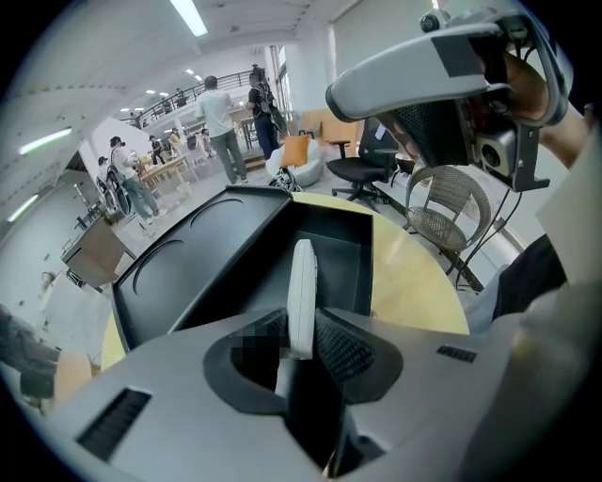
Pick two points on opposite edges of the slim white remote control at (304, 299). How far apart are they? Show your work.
Real size ~ 2.1 cm
Endpoints: (286, 298), (316, 300)
Size in pixels = sqrt((316 - 286)**2 + (300 - 298)**2) = 30 px
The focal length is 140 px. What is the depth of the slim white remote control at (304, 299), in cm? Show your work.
Distance = focal length * real size / size in pixels = 140 * 2.1 / 30 = 9.8 cm
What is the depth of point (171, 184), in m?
2.463
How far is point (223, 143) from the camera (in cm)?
183.5
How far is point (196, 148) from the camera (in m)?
2.840
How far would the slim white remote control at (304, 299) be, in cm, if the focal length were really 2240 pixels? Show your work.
Distance = focal length * real size / size in pixels = 2240 * 2.1 / 30 = 156.8 cm
